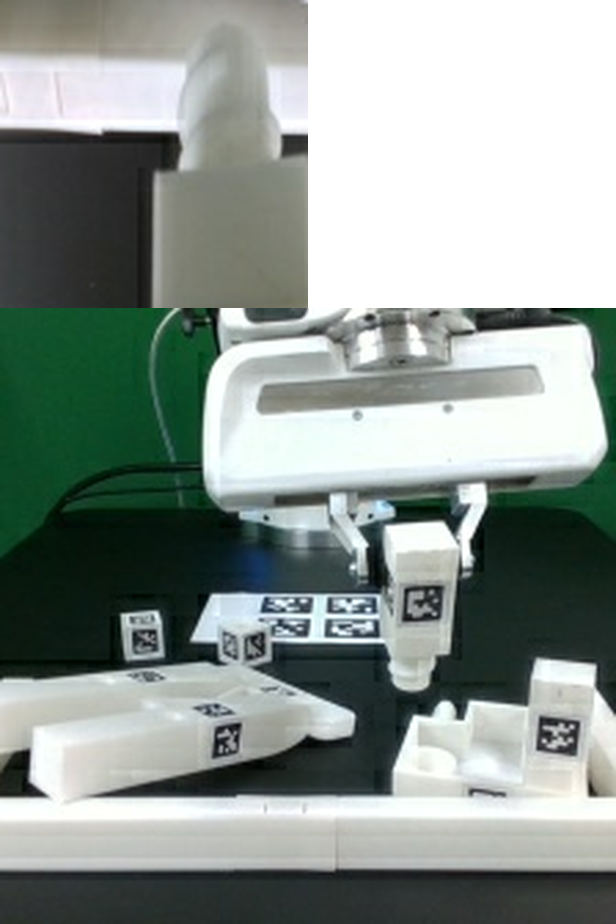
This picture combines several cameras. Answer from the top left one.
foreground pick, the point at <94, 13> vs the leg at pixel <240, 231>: the leg at pixel <240, 231>
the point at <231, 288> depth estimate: 79 mm
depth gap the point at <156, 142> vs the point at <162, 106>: 51 mm
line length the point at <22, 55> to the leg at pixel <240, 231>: 120 mm
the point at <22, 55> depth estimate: 180 mm
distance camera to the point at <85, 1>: 193 mm
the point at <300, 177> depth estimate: 82 mm
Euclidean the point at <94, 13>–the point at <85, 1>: 6 mm
